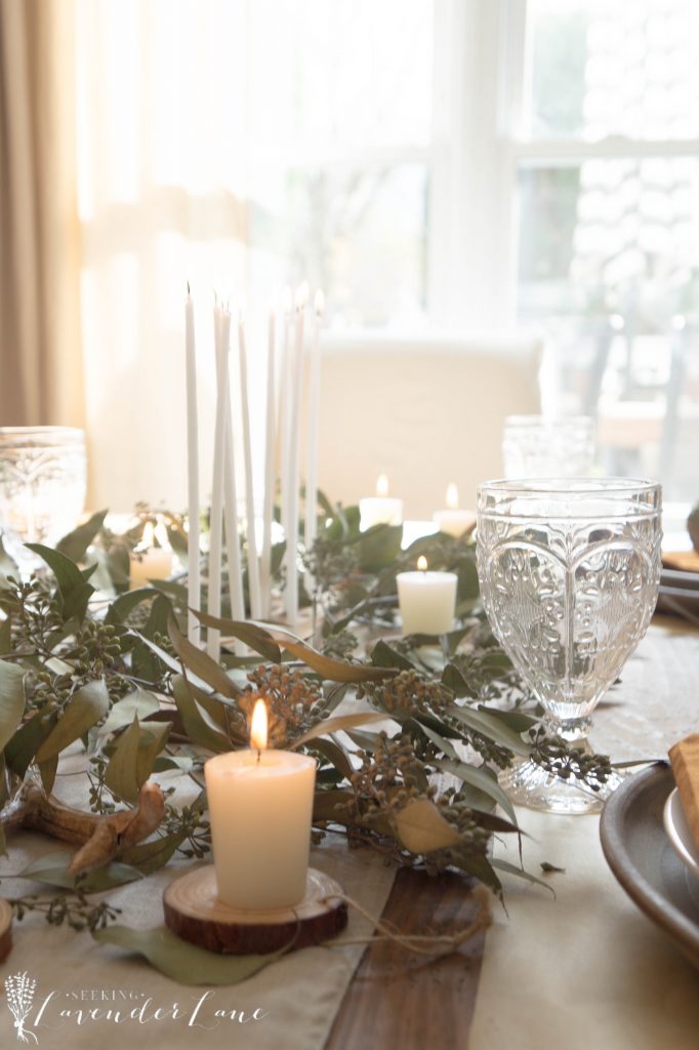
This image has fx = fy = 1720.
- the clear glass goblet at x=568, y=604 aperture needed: 8cm
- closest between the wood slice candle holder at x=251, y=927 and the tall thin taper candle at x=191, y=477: the wood slice candle holder
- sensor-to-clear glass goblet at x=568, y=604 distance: 83cm
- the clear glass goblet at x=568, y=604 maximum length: 16cm
